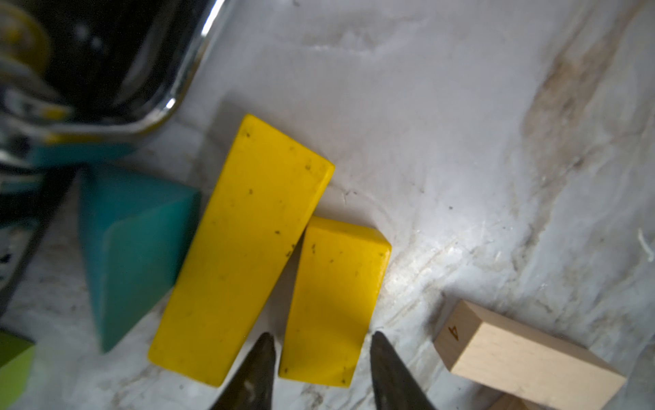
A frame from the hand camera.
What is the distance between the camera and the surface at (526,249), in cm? Somewhere near 9 cm.
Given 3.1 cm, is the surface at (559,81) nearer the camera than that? no
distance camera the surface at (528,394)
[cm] Depth: 10 cm.
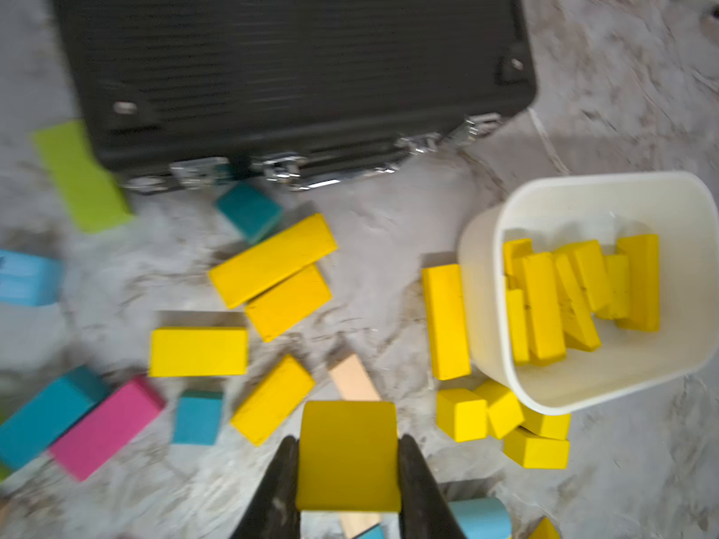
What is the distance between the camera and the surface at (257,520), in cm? Somewhere near 6 cm.
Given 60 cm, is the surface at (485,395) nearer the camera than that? yes
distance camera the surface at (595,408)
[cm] Depth: 32 cm.
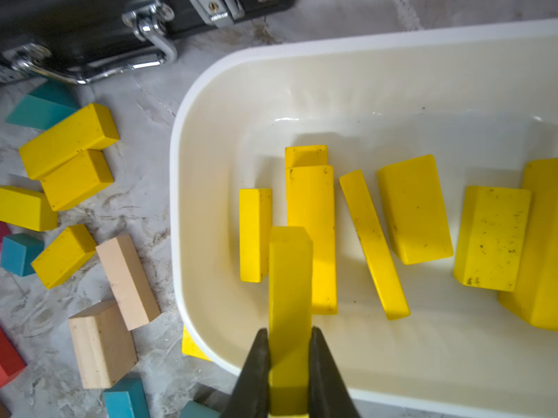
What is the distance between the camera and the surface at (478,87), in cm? Somewhere near 12 cm.
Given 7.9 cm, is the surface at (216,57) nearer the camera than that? no
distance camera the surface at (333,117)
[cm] Depth: 16 cm.
